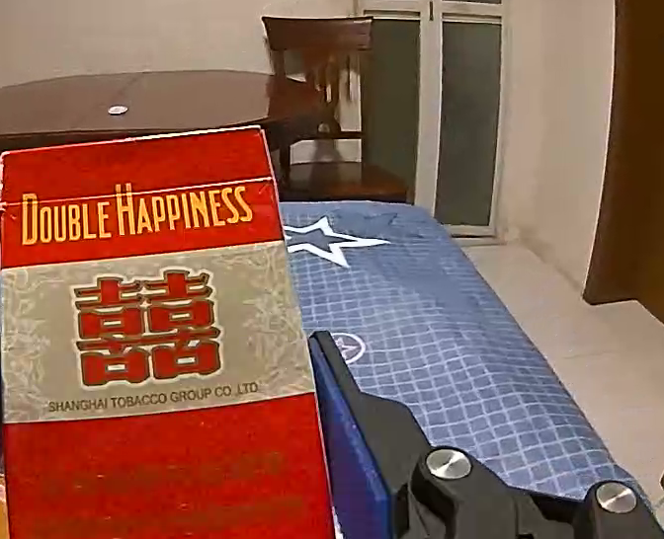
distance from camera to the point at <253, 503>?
0.095 meters
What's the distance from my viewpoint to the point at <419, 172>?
2.648 meters
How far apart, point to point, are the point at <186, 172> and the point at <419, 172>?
2.602 meters
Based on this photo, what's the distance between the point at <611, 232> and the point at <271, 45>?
1.478 meters
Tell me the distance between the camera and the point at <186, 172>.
0.111 meters
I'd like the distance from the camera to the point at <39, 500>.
0.086 meters
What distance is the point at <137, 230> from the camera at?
0.104 meters
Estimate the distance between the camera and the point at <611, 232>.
2.137 meters
